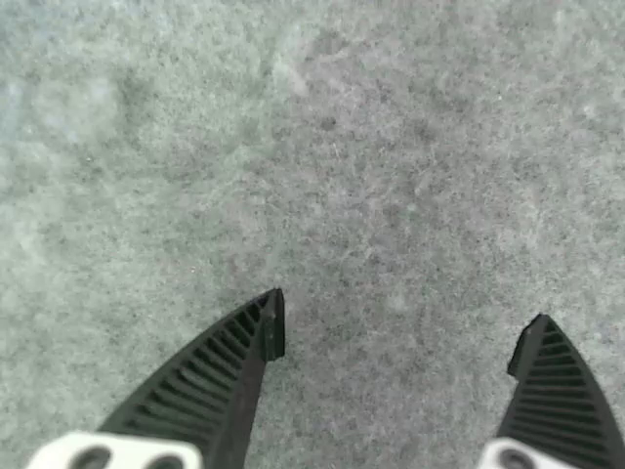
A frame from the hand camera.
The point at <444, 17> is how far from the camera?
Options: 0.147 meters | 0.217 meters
0.147 meters

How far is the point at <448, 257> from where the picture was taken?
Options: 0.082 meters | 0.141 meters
0.141 meters

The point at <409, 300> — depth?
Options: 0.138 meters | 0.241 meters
0.138 meters

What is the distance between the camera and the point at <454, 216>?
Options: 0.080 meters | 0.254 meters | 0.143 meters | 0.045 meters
0.143 meters

